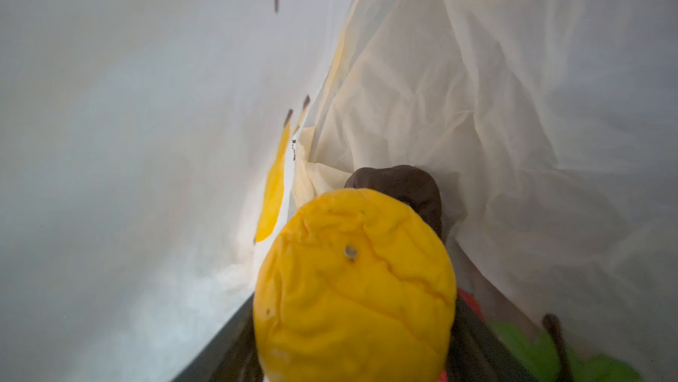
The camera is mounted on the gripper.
Query: from the fingertips, is the orange tangerine at (352, 288) under 5.9 centimeters away
(yes/no)
Result: Yes
